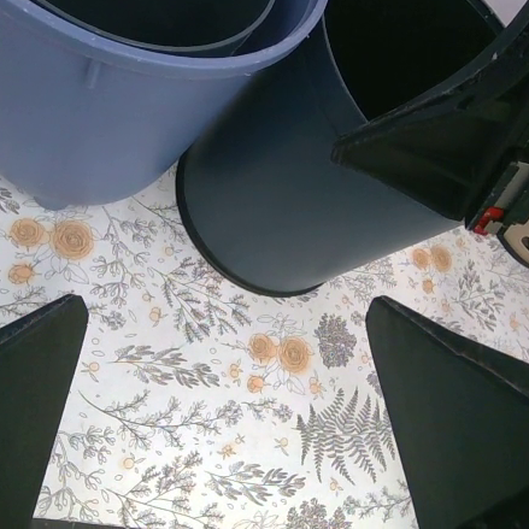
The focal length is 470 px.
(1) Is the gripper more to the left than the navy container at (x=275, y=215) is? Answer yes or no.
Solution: yes
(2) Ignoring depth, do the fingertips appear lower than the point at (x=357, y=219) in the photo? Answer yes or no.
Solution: Yes.
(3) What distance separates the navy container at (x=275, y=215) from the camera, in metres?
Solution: Maybe 0.392 meters.
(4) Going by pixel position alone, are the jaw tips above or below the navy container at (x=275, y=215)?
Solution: In the image, the jaw tips are below the navy container at (x=275, y=215).
